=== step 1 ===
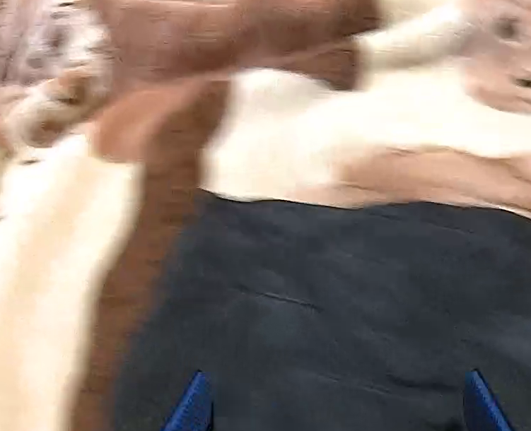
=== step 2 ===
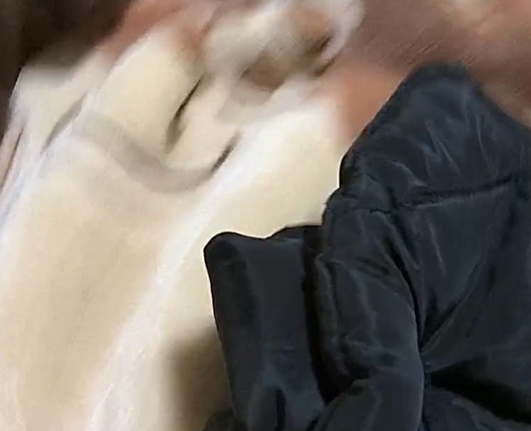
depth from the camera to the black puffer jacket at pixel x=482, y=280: 4.7 in
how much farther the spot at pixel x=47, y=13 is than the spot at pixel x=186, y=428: 3.1 in
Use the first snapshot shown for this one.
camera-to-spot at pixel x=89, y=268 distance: 11.1 in
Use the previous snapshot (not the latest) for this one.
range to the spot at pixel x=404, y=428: 4.6 in
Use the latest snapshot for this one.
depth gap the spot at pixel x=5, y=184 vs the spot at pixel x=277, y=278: 3.6 in
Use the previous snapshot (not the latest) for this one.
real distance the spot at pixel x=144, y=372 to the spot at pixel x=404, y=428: 3.7 in
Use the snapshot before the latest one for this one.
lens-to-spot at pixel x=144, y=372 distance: 5.9 in
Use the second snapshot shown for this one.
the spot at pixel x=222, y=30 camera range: 10.4 in
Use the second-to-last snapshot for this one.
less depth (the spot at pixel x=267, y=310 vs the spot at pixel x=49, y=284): The spot at pixel x=267, y=310
